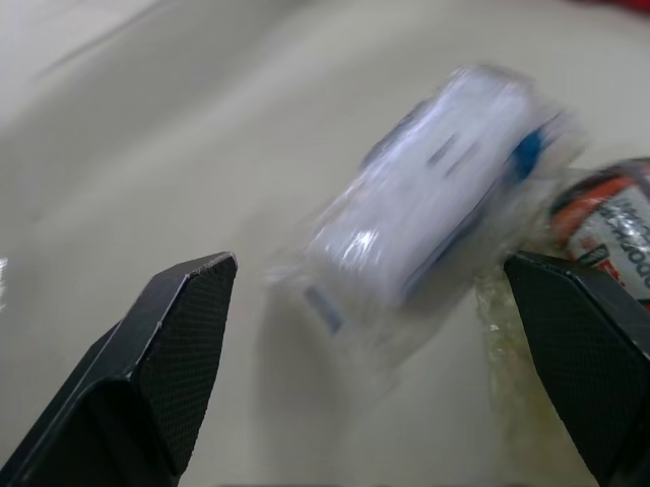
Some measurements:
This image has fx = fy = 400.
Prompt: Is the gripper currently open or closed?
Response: The gripper is open.

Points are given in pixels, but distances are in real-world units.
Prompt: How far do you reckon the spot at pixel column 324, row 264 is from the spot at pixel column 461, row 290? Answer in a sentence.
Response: The direct distance between the spot at pixel column 324, row 264 and the spot at pixel column 461, row 290 works out to 3.6 centimeters.

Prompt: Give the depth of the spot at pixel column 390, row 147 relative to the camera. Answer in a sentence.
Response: Measured from the camera, the spot at pixel column 390, row 147 is 10.1 centimeters away.

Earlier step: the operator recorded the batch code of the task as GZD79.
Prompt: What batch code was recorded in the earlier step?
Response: GZD79

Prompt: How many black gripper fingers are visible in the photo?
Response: Two gripper fingers

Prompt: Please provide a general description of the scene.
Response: A white item with blue markings, wrapped in clear plastic, rests on a pale surface. To the right is a rounded item with an orange and grey printed label, next to some crinkled, yellowish transparent material. The image is somewhat blurred, and black gripper parts are visible at the lower edges.

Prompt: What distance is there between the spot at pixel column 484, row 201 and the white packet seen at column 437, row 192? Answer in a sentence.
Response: From the spot at pixel column 484, row 201 to the white packet seen at column 437, row 192 it is 1.5 centimeters.

